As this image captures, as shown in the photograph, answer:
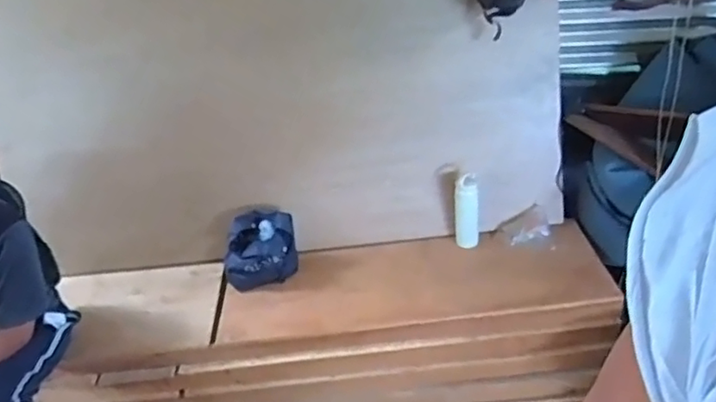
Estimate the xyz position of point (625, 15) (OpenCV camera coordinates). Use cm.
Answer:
(74.9, -51.7, 170.9)

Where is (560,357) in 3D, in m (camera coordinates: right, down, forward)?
(0.519, 0.402, 1.568)

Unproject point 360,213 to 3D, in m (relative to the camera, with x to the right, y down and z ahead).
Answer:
(0.006, 0.037, 1.805)

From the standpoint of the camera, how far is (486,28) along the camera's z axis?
5.420 feet

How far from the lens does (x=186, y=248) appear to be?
1843 millimetres

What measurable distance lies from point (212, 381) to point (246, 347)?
134mm

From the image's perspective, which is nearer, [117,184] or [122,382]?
[122,382]

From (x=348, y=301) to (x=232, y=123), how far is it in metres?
0.638

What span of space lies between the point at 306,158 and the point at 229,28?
44.4 centimetres

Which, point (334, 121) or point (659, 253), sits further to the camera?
point (334, 121)

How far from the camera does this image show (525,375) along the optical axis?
5.218ft

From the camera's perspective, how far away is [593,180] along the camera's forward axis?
1.704 metres

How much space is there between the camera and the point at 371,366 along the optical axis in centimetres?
158.6

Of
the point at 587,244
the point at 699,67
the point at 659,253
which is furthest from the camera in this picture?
the point at 587,244

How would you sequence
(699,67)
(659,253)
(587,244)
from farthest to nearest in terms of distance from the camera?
1. (587,244)
2. (699,67)
3. (659,253)

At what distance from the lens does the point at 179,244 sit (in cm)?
184.7

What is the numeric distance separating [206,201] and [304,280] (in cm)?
40.9

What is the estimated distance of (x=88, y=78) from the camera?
183.4 cm

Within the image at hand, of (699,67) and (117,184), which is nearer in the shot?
(699,67)

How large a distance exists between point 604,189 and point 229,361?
110.4 cm

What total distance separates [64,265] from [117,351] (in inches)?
14.96

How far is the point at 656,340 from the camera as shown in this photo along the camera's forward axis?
255mm

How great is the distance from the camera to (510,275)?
1645 mm
